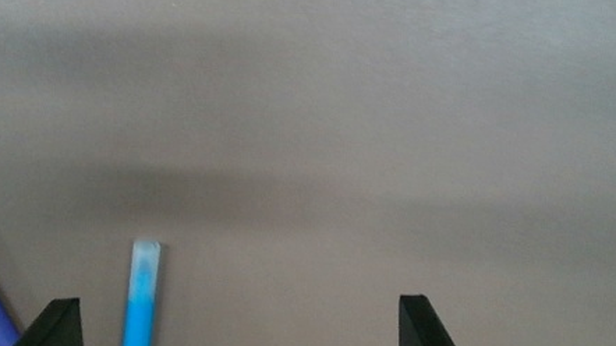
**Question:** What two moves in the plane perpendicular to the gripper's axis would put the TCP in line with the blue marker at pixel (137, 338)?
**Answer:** 7.0 cm left, 9.3 cm down

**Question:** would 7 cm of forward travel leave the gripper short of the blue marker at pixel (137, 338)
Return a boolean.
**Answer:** True

